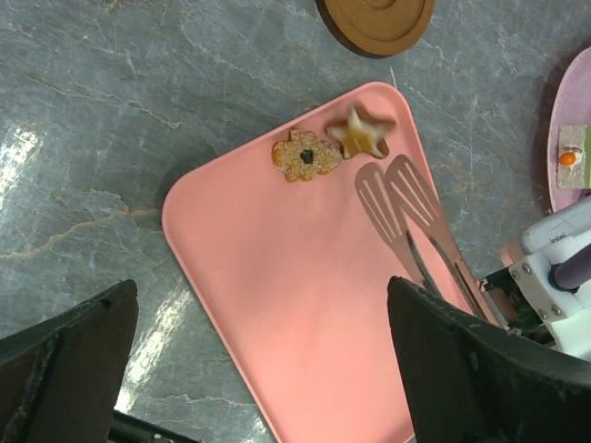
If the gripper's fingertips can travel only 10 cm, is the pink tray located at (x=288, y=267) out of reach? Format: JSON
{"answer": true}
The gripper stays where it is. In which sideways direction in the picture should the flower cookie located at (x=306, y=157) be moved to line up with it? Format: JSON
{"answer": "left"}
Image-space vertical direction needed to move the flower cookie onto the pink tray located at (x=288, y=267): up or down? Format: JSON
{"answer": "down"}
